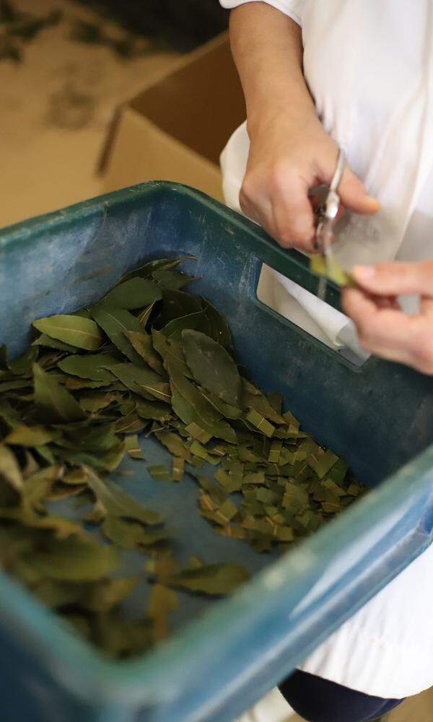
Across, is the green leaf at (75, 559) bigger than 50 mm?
no
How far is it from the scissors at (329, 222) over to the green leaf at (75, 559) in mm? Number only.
396
